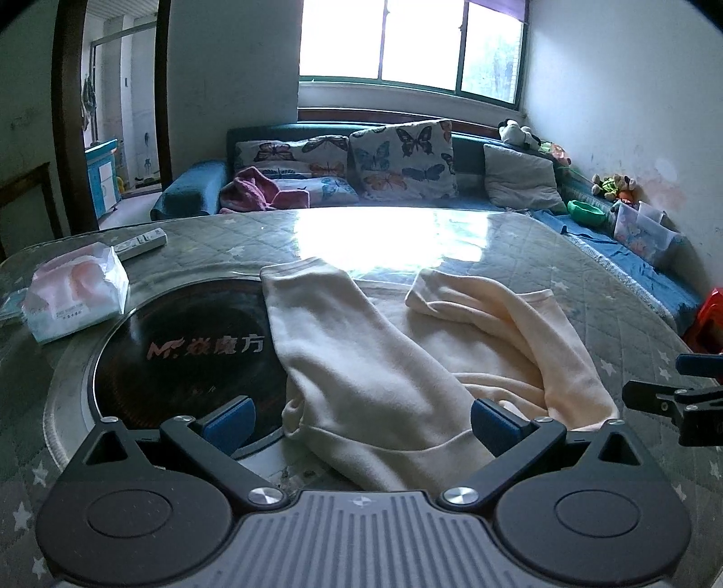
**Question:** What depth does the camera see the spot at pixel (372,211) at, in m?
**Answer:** 0.574 m

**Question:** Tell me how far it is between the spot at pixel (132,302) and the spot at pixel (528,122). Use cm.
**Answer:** 332.7 cm

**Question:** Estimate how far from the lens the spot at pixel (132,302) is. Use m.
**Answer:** 0.322 m

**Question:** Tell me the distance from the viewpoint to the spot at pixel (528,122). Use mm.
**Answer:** 2461 mm

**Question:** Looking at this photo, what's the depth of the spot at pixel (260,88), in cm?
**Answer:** 152.5 cm

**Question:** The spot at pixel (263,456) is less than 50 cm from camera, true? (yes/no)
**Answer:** yes

